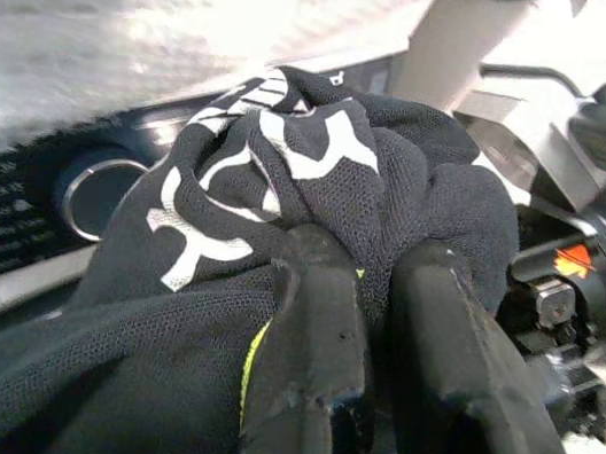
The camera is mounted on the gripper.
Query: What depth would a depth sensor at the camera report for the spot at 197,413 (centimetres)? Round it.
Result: 9 cm
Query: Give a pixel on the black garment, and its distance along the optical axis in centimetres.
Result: 297,198, 10 cm
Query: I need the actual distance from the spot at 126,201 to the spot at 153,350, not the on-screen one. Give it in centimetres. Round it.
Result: 4 cm
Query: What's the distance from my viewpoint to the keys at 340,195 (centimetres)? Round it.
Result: The camera can't see the keys from here.
